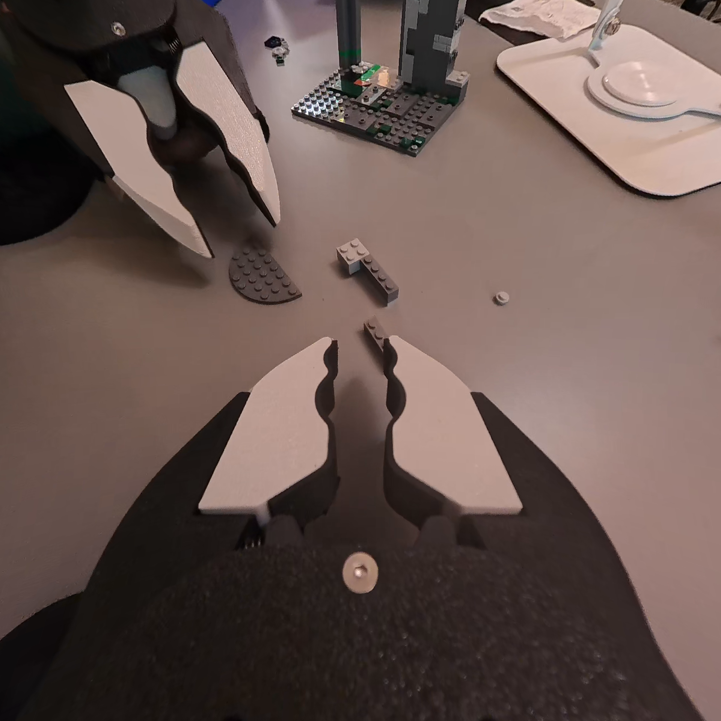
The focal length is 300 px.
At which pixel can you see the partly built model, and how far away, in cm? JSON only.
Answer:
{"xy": [374, 113], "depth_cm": 26.9}

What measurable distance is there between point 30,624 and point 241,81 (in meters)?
0.27

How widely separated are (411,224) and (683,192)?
19.5cm

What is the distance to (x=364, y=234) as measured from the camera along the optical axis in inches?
8.50

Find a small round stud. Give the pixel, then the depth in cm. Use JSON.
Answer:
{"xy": [501, 298], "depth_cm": 18.6}

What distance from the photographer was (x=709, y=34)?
0.31 m

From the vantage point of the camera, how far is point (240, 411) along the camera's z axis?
87 mm

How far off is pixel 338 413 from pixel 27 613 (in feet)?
0.53

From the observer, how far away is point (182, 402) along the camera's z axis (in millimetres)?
170

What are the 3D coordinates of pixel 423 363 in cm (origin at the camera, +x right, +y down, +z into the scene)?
(2.2, 0.1, 10.8)

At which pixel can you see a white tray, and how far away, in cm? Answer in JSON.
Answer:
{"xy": [624, 97], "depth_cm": 25.2}

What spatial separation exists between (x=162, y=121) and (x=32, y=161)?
13.2 centimetres

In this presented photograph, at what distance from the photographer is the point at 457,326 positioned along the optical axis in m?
0.18

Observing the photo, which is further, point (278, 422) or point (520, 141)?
point (520, 141)

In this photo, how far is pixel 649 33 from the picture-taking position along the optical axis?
30.5cm

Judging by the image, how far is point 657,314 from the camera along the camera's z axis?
0.595ft

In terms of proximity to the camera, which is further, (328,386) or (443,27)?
(443,27)

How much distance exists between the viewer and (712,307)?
18.2cm

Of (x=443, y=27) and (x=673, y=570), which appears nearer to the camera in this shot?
(x=673, y=570)

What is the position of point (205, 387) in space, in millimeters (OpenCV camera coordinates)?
(-89, 15, 173)
